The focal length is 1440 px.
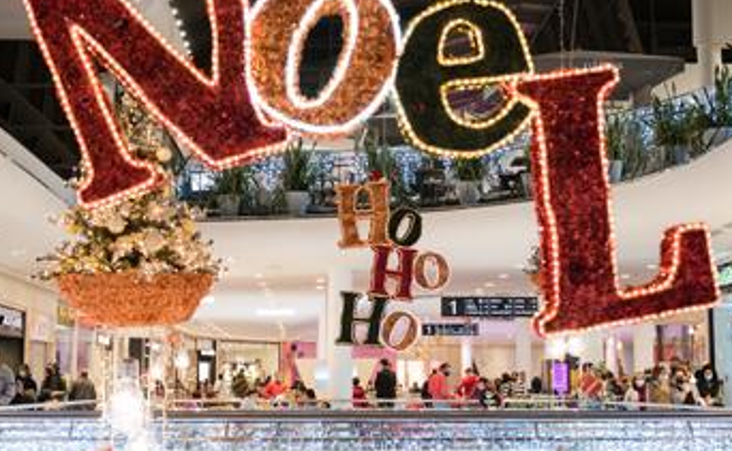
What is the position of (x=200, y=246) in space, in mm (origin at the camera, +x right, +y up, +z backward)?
(-742, -95, -6458)

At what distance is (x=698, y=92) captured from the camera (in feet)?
60.7

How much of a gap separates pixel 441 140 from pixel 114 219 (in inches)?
83.0

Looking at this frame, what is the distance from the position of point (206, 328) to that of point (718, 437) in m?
39.0

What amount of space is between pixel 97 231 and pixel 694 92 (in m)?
13.6

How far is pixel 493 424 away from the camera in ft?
39.9

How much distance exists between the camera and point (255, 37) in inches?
191

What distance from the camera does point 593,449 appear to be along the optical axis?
11.7m

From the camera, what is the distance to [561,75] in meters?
4.09

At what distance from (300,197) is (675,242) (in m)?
19.3

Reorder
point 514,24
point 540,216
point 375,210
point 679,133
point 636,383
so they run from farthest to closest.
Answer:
point 636,383
point 679,133
point 375,210
point 514,24
point 540,216

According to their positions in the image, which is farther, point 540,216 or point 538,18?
point 538,18

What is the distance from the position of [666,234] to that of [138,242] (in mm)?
2878

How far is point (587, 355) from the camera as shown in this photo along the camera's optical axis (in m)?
31.9

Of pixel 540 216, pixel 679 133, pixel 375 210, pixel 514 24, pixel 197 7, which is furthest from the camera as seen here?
pixel 197 7

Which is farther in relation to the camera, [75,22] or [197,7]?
[197,7]

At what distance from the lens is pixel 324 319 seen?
2935 centimetres

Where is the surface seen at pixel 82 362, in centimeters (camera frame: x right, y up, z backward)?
(-776, -374, -3959)

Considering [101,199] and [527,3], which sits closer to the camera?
[101,199]

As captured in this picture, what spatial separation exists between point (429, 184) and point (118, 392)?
15869 millimetres

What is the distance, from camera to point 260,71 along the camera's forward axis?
480cm

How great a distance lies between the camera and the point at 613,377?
28.0 metres

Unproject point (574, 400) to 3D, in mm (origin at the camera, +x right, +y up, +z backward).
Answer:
(3113, -2616, -21692)
